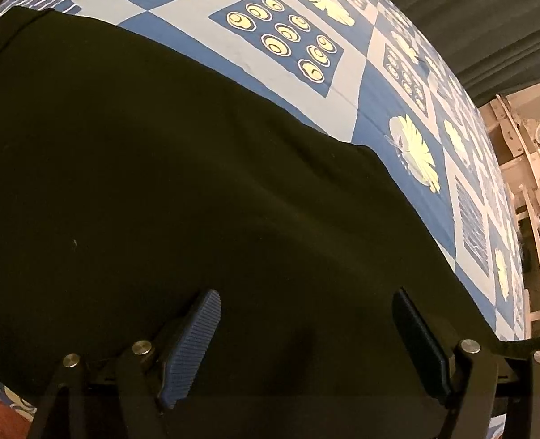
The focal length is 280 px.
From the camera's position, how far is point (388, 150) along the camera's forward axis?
0.28 metres

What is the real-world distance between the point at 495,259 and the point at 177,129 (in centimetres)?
64.4

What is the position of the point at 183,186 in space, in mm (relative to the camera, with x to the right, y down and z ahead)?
(-41, -15, 124)

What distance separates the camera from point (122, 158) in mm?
112

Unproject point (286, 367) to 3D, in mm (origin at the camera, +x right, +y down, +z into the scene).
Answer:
(6, 75, 125)

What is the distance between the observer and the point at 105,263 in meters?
0.10

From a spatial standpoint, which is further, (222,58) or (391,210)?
(391,210)

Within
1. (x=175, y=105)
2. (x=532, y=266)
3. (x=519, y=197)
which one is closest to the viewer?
(x=175, y=105)

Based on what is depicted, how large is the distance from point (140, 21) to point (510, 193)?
2530mm

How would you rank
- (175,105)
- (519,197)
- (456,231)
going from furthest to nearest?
(519,197)
(456,231)
(175,105)

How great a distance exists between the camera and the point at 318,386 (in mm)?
131

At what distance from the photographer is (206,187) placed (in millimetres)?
130

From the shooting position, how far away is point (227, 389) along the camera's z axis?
10.7 centimetres

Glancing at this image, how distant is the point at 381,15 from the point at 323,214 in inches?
31.33

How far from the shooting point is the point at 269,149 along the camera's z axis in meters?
0.17

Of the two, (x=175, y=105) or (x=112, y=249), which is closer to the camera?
(x=112, y=249)

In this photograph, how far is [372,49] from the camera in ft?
1.31

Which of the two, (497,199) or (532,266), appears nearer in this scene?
(497,199)

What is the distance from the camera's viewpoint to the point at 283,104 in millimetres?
206

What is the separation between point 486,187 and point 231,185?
30.67 inches

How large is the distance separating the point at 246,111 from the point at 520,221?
2.31 metres

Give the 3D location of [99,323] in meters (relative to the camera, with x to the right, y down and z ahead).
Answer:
(-0.070, 0.041, 0.089)

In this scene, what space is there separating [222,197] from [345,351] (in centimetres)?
11.4
